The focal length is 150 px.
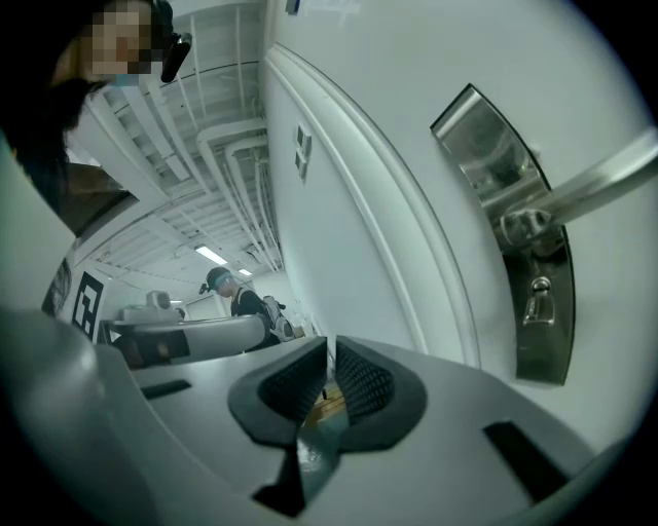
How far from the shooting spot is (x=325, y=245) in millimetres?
611

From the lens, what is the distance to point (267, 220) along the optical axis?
2118 mm

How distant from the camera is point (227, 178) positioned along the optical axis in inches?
48.46

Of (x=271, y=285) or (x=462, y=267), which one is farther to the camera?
(x=271, y=285)

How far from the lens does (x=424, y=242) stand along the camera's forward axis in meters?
0.20

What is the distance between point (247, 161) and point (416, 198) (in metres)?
1.64

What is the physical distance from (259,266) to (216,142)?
123.05 inches

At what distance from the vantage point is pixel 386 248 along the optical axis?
0.25m

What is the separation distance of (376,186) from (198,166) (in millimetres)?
1683

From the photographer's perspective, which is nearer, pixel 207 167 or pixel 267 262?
pixel 207 167

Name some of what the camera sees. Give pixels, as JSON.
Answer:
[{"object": "small key", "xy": [539, 300]}, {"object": "handle", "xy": [591, 184]}]

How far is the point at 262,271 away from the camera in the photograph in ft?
12.45

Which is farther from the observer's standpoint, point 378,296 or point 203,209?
point 203,209

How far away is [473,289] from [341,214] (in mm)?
329

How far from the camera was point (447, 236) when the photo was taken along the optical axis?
0.540ft

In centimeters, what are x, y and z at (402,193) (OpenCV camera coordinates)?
(10.6, -9.9, 20.3)

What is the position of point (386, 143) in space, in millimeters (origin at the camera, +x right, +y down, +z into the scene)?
(84, -176, 191)

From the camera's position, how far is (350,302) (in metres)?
0.58
